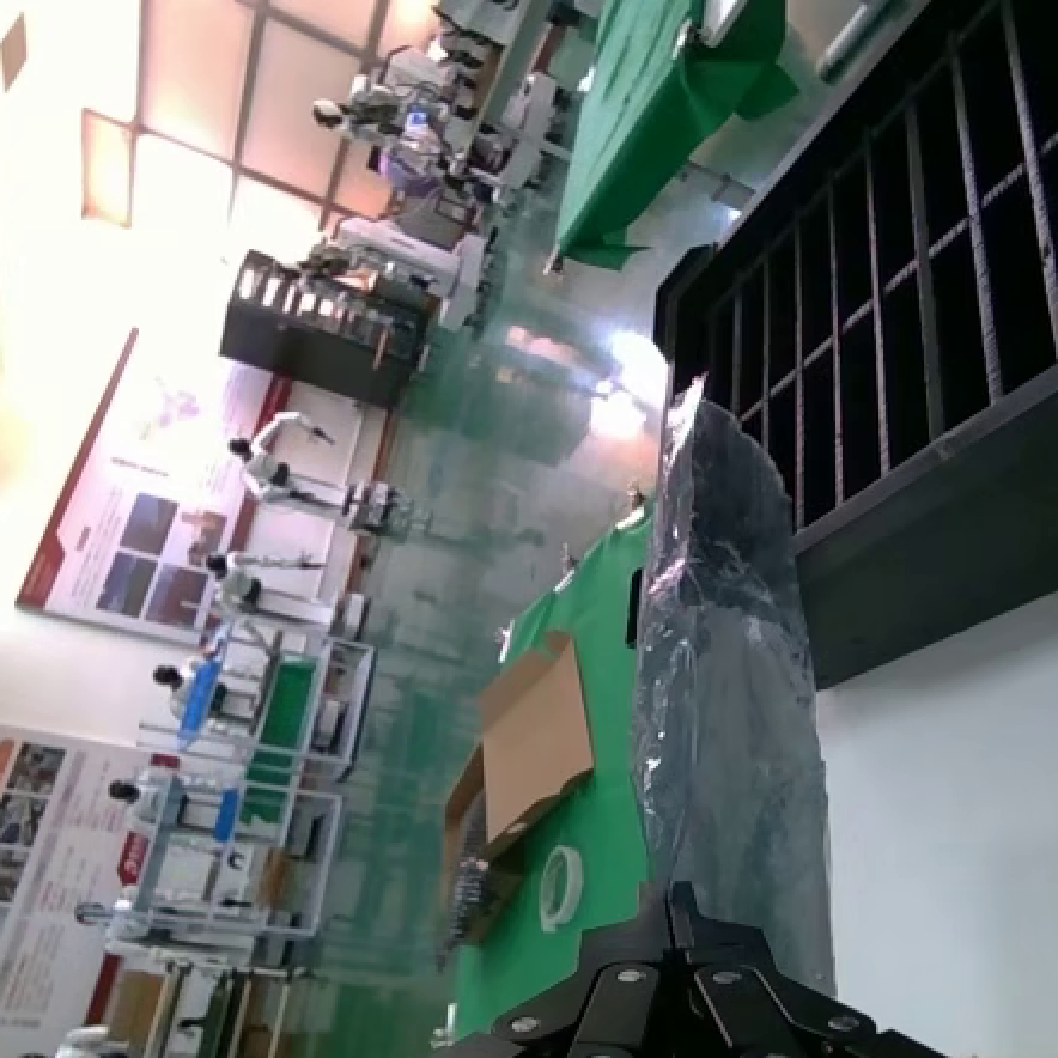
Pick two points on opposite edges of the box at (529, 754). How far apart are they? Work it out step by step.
True size ≈ 33.6 cm
Opposite edges: (488, 882), (568, 636)
Size in pixels = √((568 - 488)² + (882 - 636)²) = 259 px
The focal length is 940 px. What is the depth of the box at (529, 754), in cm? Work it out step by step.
Distance = focal length · true size / size in pixels = 940 · 33.6 / 259 = 121.9 cm
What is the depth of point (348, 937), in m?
5.10
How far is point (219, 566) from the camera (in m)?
6.89
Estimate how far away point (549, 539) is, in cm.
392.5
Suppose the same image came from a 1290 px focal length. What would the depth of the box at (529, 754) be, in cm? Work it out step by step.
Distance = focal length · true size / size in pixels = 1290 · 33.6 / 259 = 167.4 cm
